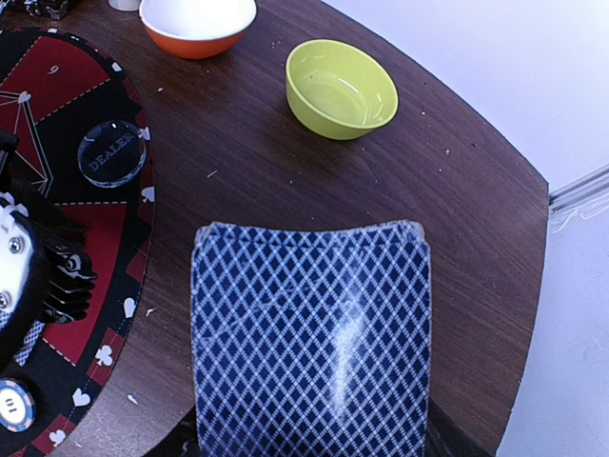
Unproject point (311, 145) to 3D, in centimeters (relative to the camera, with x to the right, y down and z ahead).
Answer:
(0.3, -7.8, 30.6)

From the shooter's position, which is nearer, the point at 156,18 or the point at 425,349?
the point at 425,349

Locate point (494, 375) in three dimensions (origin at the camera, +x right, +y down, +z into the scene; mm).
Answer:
(207, 167, 293)

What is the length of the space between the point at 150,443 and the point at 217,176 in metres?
0.222

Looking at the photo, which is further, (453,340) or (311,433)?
(453,340)

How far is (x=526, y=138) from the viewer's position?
0.419 metres

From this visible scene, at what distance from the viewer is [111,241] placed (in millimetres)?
217

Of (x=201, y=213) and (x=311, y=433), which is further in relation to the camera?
(x=201, y=213)

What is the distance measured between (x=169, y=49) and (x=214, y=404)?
0.305m

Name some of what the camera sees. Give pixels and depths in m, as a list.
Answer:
- deck (309, 343): 0.068 m

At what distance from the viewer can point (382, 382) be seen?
6.7cm

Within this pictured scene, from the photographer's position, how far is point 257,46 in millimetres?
329

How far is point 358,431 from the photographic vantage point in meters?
0.064

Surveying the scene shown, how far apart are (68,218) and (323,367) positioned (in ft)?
0.680

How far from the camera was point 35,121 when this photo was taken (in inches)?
8.58

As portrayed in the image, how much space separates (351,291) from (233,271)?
1.06 inches

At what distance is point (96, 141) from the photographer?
0.228m

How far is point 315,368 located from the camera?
2.62 inches
